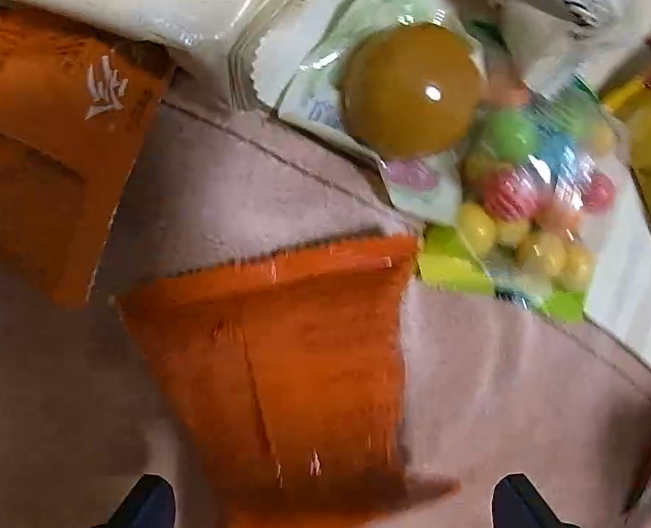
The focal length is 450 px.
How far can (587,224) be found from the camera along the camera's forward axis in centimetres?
26.4

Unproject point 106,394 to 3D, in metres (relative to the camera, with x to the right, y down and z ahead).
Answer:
(-0.119, 0.066, 0.213)

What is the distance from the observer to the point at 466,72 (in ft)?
0.733

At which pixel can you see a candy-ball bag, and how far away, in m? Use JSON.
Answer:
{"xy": [534, 216], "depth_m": 0.249}

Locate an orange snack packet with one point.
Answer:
(286, 384)

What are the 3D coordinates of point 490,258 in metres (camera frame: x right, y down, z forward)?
(0.102, -0.006, 0.265)

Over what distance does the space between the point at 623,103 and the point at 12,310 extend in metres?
0.453

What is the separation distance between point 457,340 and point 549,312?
7.9cm

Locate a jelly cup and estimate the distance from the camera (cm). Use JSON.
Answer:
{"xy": [414, 92], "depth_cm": 21.7}

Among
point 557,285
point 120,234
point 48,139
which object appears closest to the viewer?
point 48,139

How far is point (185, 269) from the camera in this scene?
22.3 cm

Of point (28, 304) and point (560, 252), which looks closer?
point (28, 304)

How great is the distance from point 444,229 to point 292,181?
0.309 feet

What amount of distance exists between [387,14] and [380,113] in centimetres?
7.3

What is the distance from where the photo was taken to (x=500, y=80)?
9.35 inches

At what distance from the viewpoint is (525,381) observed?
30.8cm

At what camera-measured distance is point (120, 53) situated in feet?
0.603

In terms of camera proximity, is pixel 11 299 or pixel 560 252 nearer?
pixel 11 299

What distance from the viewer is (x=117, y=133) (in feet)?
0.606

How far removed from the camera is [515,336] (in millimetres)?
299
